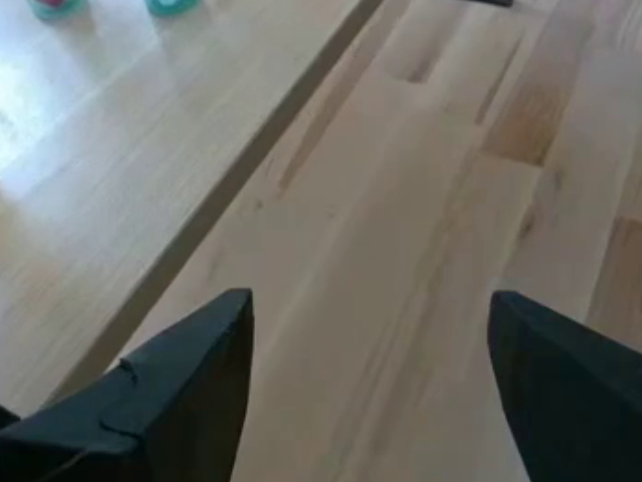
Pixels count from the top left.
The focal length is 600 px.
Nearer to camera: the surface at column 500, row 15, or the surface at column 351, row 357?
the surface at column 351, row 357
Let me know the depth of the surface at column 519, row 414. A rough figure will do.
9 cm
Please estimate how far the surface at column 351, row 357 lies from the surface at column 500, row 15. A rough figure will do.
28 cm
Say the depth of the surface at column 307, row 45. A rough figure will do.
21 cm
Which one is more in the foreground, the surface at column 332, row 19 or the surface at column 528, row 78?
the surface at column 332, row 19
